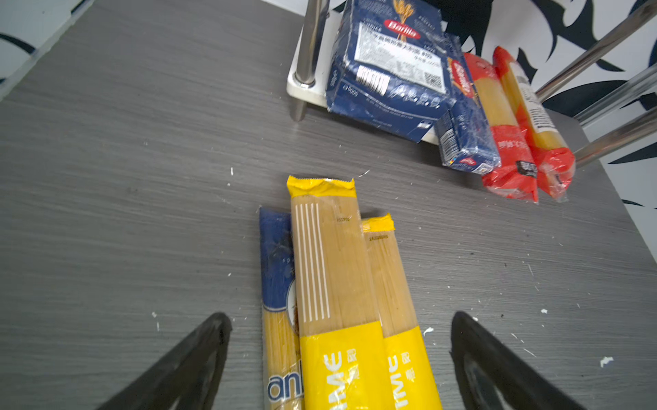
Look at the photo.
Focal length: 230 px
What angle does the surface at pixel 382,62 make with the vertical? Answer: 84°
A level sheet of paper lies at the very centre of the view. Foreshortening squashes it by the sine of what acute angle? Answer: 62°
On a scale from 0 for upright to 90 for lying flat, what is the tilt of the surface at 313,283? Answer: 80°
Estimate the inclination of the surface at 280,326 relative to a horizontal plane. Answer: 13°
